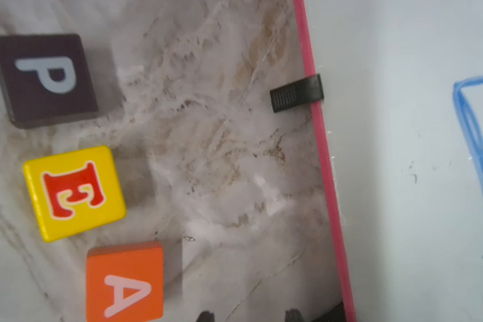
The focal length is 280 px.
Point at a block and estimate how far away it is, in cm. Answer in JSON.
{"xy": [71, 181], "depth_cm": 10.6}
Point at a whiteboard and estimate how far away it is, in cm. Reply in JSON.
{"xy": [479, 33], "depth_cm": 12.2}
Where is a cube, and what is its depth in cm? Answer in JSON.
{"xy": [41, 63], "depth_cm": 10.7}
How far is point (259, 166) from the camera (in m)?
0.17
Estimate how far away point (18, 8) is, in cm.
11.7
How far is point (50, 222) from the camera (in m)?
0.10
